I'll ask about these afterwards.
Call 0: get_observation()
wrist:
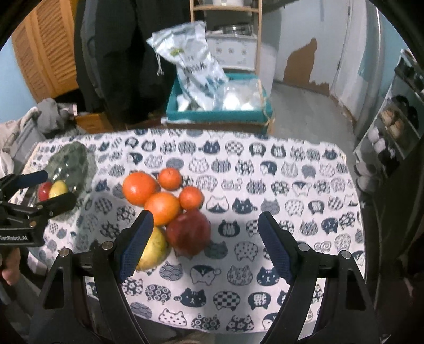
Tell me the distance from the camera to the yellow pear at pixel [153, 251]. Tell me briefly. The depth is 211mm.
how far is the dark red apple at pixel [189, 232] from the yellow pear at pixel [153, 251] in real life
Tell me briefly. Close to 61mm.
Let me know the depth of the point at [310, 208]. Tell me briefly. 282mm, roughly.
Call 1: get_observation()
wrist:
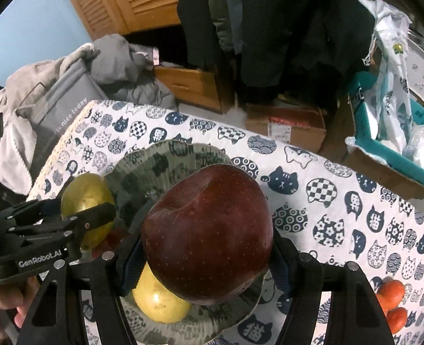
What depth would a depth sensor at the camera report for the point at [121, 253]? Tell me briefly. That's 76mm.
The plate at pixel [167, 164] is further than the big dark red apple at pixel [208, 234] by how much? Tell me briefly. The plate at pixel [167, 164] is farther by 193mm.
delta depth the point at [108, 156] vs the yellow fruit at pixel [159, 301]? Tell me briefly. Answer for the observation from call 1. 170mm more distance.
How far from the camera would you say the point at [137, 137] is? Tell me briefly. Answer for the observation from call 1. I'd say 301mm.
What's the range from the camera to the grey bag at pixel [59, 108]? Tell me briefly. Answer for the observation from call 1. The depth is 326mm.
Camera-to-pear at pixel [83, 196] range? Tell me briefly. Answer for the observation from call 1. 137mm or so.
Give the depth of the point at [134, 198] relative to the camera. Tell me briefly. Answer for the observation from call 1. About 259mm.
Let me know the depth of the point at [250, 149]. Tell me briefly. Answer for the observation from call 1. Roughly 239mm.
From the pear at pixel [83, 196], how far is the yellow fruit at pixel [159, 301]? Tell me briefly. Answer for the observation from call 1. Looks like 122mm.
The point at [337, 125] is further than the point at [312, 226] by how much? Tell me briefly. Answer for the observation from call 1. 233mm farther.
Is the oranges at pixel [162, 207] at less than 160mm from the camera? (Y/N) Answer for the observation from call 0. N
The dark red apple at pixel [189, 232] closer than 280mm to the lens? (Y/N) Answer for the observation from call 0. Y
